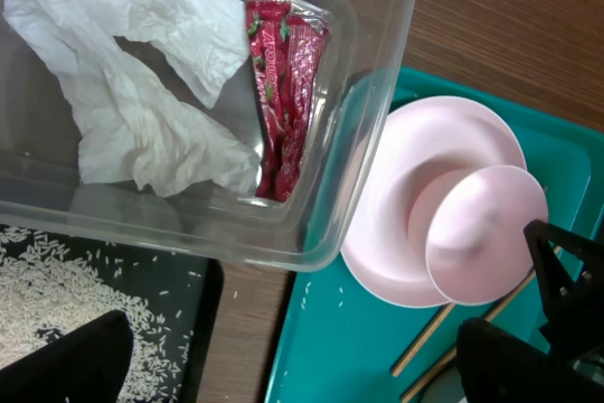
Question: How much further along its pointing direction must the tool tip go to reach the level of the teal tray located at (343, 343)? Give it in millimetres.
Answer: 179 millimetres

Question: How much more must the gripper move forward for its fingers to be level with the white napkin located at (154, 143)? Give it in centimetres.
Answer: 16.3 centimetres

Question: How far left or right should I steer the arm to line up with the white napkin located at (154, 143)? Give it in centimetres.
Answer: left by 9.4 centimetres

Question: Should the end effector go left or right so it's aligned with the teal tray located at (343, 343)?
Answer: right

